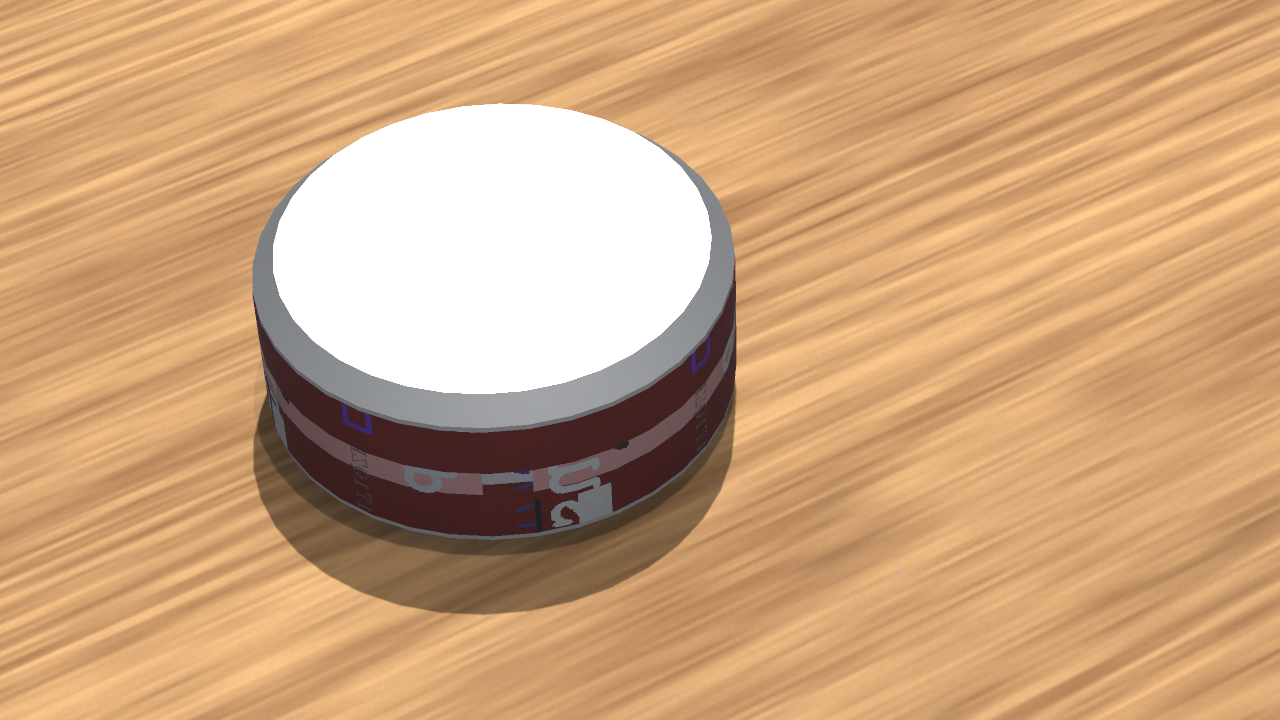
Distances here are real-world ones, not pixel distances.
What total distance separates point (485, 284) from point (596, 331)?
23 mm

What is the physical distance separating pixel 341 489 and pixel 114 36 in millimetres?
152

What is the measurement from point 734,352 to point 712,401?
0.048 feet

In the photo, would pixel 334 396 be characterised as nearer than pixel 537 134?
Yes

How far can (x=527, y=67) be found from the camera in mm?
661

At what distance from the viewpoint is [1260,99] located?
64.6cm

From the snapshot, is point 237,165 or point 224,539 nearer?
point 224,539

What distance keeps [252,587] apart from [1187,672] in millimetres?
159

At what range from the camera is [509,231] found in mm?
570

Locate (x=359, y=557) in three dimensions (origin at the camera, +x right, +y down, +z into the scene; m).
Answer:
(-0.049, 0.034, 0.562)

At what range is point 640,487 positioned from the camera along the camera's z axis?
0.562 meters

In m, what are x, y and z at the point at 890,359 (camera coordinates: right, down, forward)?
(0.046, 0.000, 0.595)

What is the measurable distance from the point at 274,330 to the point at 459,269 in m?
0.034

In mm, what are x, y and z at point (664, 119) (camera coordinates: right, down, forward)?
(5, -48, 647)

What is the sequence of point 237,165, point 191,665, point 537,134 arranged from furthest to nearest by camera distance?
point 237,165
point 537,134
point 191,665

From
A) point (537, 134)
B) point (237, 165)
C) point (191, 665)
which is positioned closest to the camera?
point (191, 665)

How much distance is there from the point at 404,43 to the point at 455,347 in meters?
0.135

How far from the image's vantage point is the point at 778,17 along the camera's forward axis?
67.0 centimetres

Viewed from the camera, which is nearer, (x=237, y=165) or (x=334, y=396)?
(x=334, y=396)

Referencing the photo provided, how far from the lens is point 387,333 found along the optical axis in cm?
55.2

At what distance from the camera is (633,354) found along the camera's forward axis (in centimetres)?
54.7

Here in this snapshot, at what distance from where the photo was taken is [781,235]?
621 millimetres

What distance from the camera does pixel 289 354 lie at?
55.4 cm
